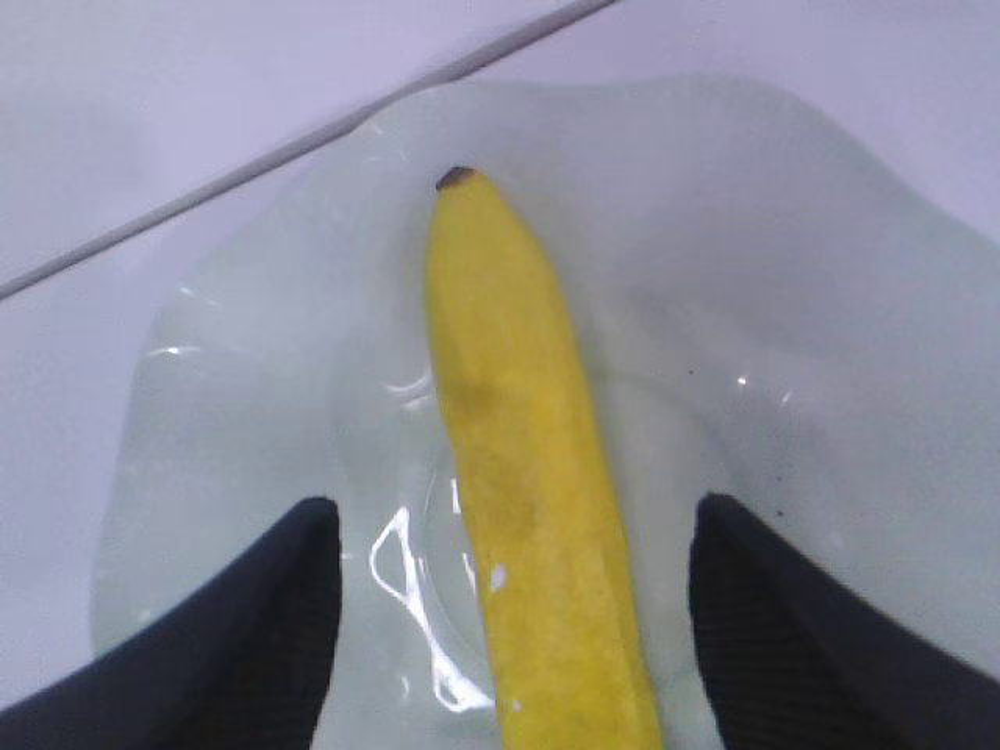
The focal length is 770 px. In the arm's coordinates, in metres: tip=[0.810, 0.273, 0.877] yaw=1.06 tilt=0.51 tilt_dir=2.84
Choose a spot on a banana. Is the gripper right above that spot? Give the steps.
Banana: pixel (553, 578)
Where the gripper would land: (538, 521)
Error right in the image ≈ 0.004 m
Error up in the image ≈ -0.013 m
Image right, in the arm's axes = (cos(yaw), sin(yaw)) = (cos(1.06), sin(1.06)) = (0.489, 0.872)
Image up, in the arm's axes = (-sin(yaw), cos(yaw)) = (-0.872, 0.489)
Move = error right * image right + error up * image up = 0.004 * (0.489, 0.872) + (-0.013) * (-0.872, 0.489) = (0.013, -0.003) m
Target = tip + move = (0.810, 0.273) + (0.013, -0.003) = (0.823, 0.270) m
Length of the move = sqrt(0.013^2 + (-0.003)^2) = 0.013 m
Lined up (within 0.02 m)? 0.013 < 0.02, so yes
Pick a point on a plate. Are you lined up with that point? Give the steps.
Plate: pixel (786, 316)
Where the gripper would land: (538, 521)
Error right in the image ≈ 0.060 m
Error up in the image ≈ 0.050 m
Image right, in the arm's axes = (cos(yaw), sin(yaw)) = (cos(1.06), sin(1.06)) = (0.489, 0.872)
Image up, in the arm's axes = (-sin(yaw), cos(yaw)) = (-0.872, 0.489)
Move = error right * image right + error up * image up = 0.060 * (0.489, 0.872) + 0.050 * (-0.872, 0.489) = (-0.014, 0.077) m
Target = tip + move = (0.810, 0.273) + (-0.014, 0.077) = (0.796, 0.350) m
Length of the move = sqrt((-0.014)^2 + 0.077^2) = 0.078 m
Lined up (within 0.02 m)? 0.078 >= 0.02, so no
